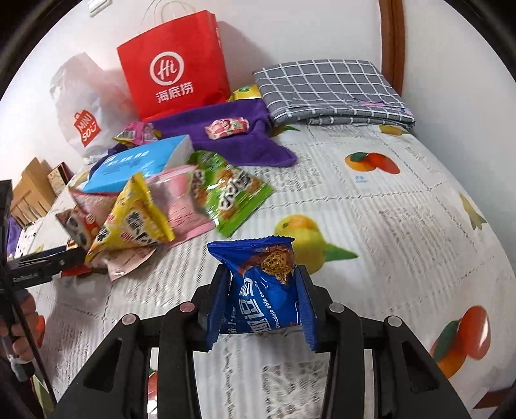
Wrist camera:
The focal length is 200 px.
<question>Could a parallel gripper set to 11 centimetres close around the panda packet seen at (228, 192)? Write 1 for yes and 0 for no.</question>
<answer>1</answer>
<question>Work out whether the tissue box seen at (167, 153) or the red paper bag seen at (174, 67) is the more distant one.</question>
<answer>red paper bag</answer>
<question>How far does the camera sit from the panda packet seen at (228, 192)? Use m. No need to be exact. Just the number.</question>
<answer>0.18</answer>
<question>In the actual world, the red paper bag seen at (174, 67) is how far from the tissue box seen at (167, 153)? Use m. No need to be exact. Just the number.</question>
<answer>0.29</answer>
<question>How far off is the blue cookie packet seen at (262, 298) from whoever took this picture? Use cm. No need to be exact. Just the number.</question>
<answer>9</answer>
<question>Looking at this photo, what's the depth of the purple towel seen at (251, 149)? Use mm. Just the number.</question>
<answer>235</answer>
